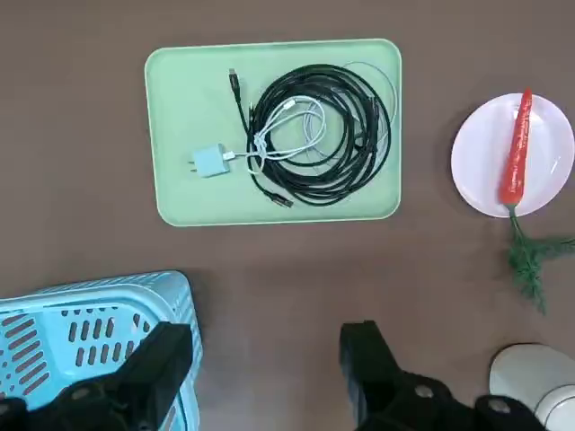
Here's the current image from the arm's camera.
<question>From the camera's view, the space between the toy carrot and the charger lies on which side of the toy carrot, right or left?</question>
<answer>left</answer>
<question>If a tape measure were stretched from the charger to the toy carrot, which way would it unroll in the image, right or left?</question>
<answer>right</answer>
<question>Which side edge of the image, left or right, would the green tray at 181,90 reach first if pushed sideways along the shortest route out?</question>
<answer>left</answer>
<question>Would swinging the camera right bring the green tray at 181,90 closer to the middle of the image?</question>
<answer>no</answer>
